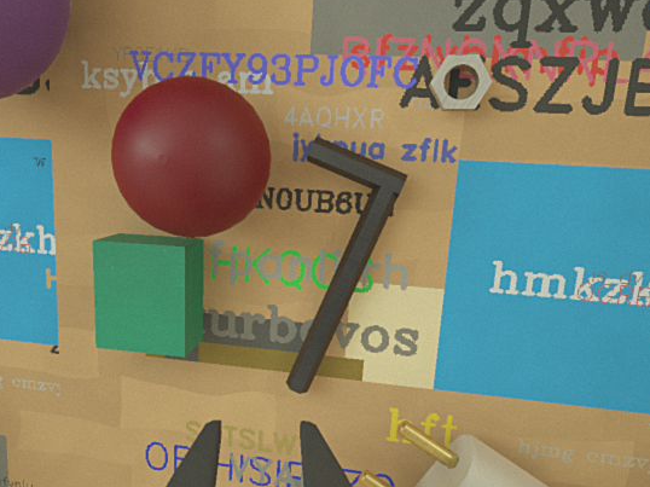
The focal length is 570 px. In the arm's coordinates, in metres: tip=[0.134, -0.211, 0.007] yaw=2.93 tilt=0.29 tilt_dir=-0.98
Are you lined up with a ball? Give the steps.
Ball: pixel (191, 156)
Going straight down, the gripper lands at: (285, 375)
Offset right in the image ≈ -0.016 m
Offset up in the image ≈ 0.065 m
Image right, in the arm's axes = (cos(yaw), sin(yaw)) = (cos(2.93), sin(2.93)) = (-0.978, 0.210)
Image up, in the arm's axes = (-sin(yaw), cos(yaw)) = (-0.210, -0.978)
Move = offset right × image right + offset up × image up = -0.016 × (-0.978, 0.210) + 0.065 × (-0.210, -0.978) = (0.002, -0.067) m
Target = tip + move = (0.134, -0.211) + (0.002, -0.067) = (0.136, -0.278) m
Distance to move = √(0.002² + (-0.067)²) = 0.067 m
Lined up (within 0.02 m)? 0.067 ≥ 0.02, so no
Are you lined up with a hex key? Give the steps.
Hex key: pixel (353, 254)
Going straight down, the gripper lands at: (285, 375)
Offset right in the image ≈ 0.019 m
Offset up in the image ≈ 0.040 m
Image right, in the arm's axes = (cos(yaw), sin(yaw)) = (cos(2.93), sin(2.93)) = (-0.978, 0.210)
Image up, in the arm's axes = (-sin(yaw), cos(yaw)) = (-0.210, -0.978)
Move = offset right × image right + offset up × image up = 0.019 × (-0.978, 0.210) + 0.040 × (-0.210, -0.978) = (-0.027, -0.035) m
Target = tip + move = (0.134, -0.211) + (-0.027, -0.035) = (0.107, -0.246) m
Distance to move = √((-0.027)² + (-0.035)²) = 0.044 m
Lined up (within 0.02 m)? 0.044 ≥ 0.02, so no
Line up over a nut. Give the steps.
Nut: pixel (477, 74)
Going straight down, the gripper lands at: (285, 375)
Offset right in the image ≈ 0.047 m
Offset up in the image ≈ 0.086 m
Image right, in the arm's axes = (cos(yaw), sin(yaw)) = (cos(2.93), sin(2.93)) = (-0.978, 0.210)
Image up, in the arm's axes = (-sin(yaw), cos(yaw)) = (-0.210, -0.978)
Move = offset right × image right + offset up × image up = 0.047 × (-0.978, 0.210) + 0.086 × (-0.210, -0.978) = (-0.064, -0.074) m
Target = tip + move = (0.134, -0.211) + (-0.064, -0.074) = (0.070, -0.285) m
Distance to move = √((-0.064)² + (-0.074)²) = 0.098 m
Lined up before moving (within 0.02 m)? 0.098 ≥ 0.02, so no
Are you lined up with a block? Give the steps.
Block: pixel (149, 293)
Going straight down, the gripper lands at: (285, 375)
Offset right in the image ≈ -0.036 m
Offset up in the image ≈ 0.027 m
Image right, in the arm's axes = (cos(yaw), sin(yaw)) = (cos(2.93), sin(2.93)) = (-0.978, 0.210)
Image up, in the arm's axes = (-sin(yaw), cos(yaw)) = (-0.210, -0.978)
Move = offset right × image right + offset up × image up = -0.036 × (-0.978, 0.210) + 0.027 × (-0.210, -0.978) = (0.030, -0.034) m
Target = tip + move = (0.134, -0.211) + (0.030, -0.034) = (0.164, -0.245) m
Distance to move = √(0.030² + (-0.034)²) = 0.045 m
Lined up (within 0.02 m)? 0.045 ≥ 0.02, so no
